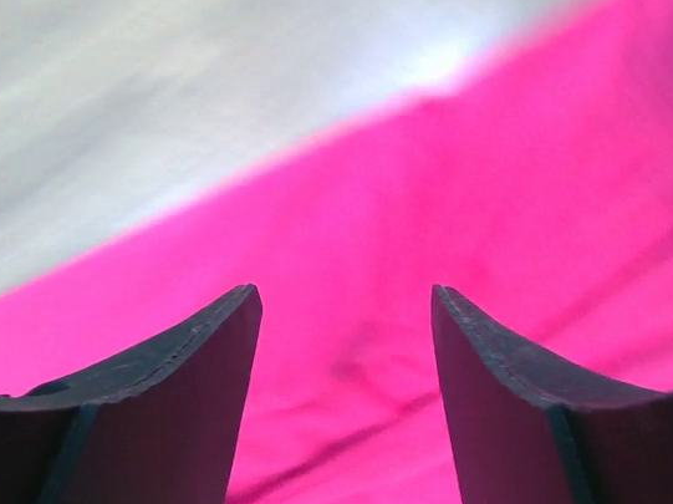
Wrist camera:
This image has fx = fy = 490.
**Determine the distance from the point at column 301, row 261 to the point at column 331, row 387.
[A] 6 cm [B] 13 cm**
A

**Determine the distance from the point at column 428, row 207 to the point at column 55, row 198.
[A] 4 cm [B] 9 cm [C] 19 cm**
C

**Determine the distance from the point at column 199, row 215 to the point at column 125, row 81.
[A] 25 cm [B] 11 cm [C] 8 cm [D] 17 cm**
C

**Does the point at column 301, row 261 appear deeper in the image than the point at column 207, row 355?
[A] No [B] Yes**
B

